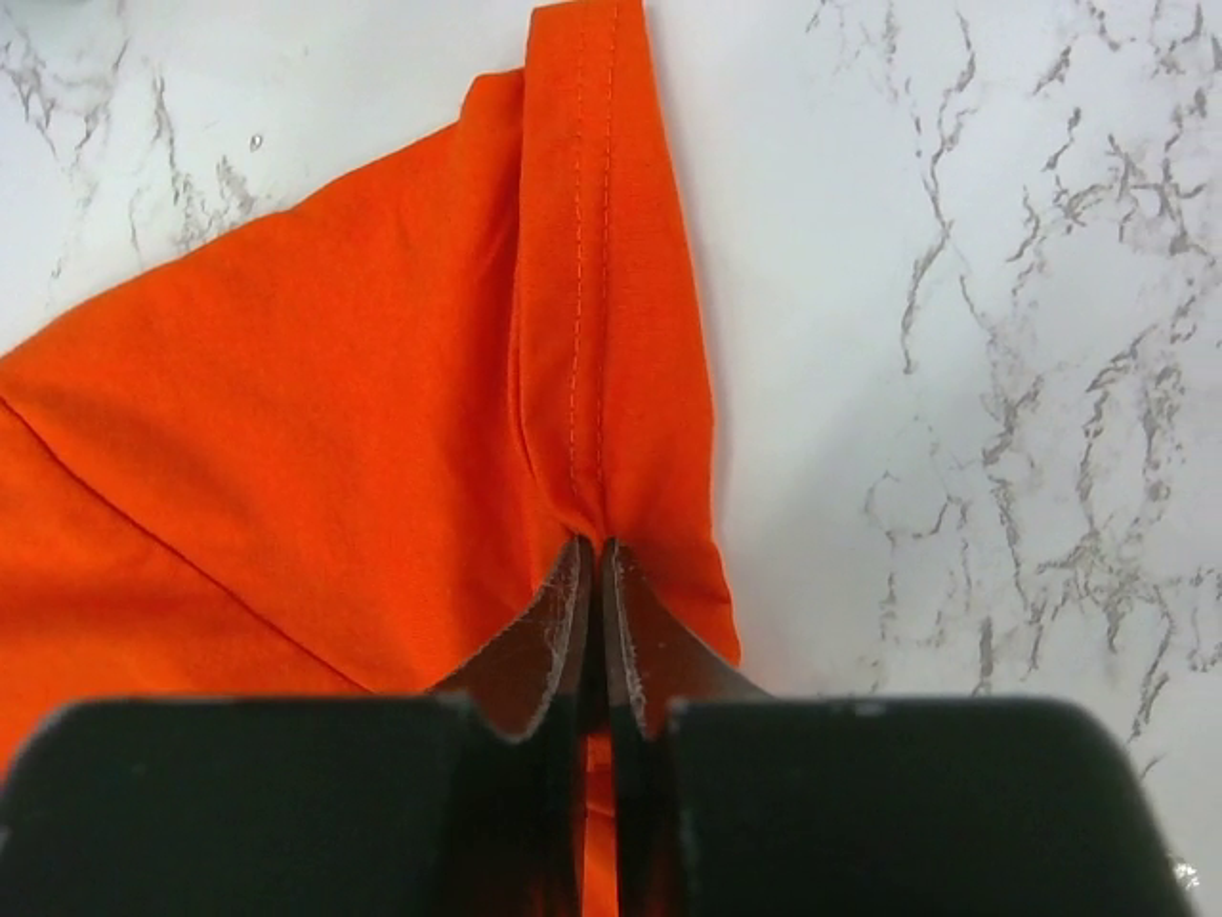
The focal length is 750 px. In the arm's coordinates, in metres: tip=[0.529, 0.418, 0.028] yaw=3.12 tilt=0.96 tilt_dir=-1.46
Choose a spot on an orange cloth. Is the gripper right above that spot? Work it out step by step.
Orange cloth: at (302, 457)
Going straight down, the gripper lands at: (603, 562)
Gap right in the picture ≈ -0.065 m
Gap up in the picture ≈ 0.023 m
Picture right, in the arm's axes = (cos(yaw), sin(yaw)) = (cos(3.12), sin(3.12)) = (-1.000, 0.022)
Picture up, in the arm's axes = (-sin(yaw), cos(yaw)) = (-0.022, -1.000)
Move = gap right · picture right + gap up · picture up = -0.065 · (-1.000, 0.022) + 0.023 · (-0.022, -1.000) = (0.064, -0.024) m
Goal = tip + move = (0.529, 0.418) + (0.064, -0.024) = (0.593, 0.394) m
Length of the move = √(0.064² + (-0.024)²) = 0.068 m
Lined up (within 0.02 m)? 0.068 ≥ 0.02, so no
